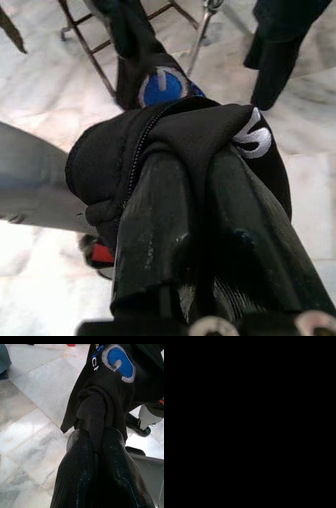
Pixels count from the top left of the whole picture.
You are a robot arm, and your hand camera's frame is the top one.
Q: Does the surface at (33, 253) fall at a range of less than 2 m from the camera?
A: Yes.
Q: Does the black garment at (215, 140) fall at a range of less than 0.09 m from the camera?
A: Yes.
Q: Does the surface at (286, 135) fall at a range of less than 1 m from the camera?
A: Yes.
